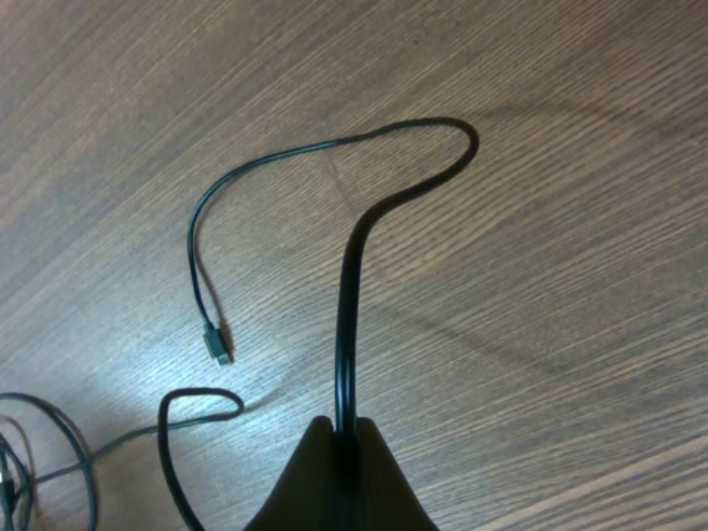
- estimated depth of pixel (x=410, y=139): 10.0 inches
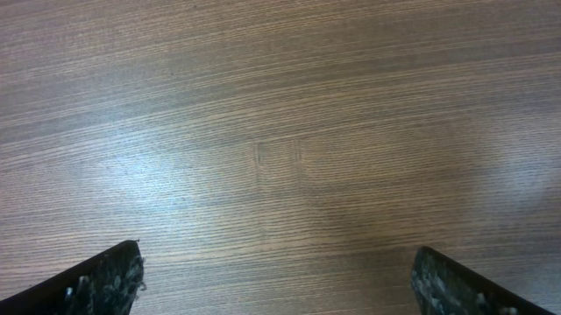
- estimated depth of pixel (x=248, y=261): 9.5 inches
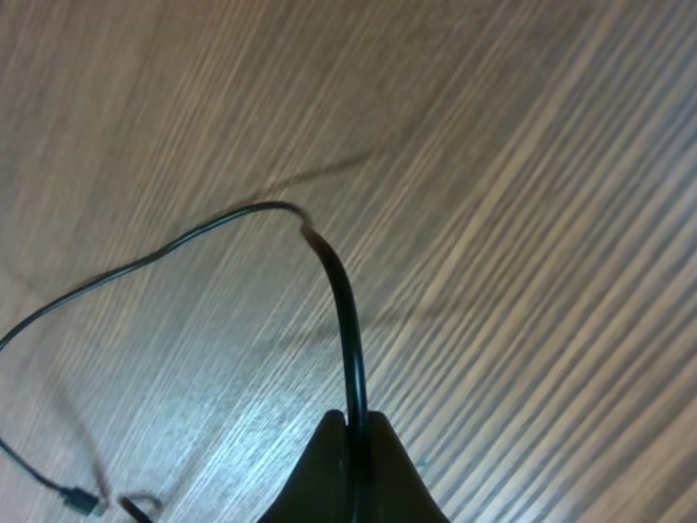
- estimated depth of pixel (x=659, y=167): 6.6 inches
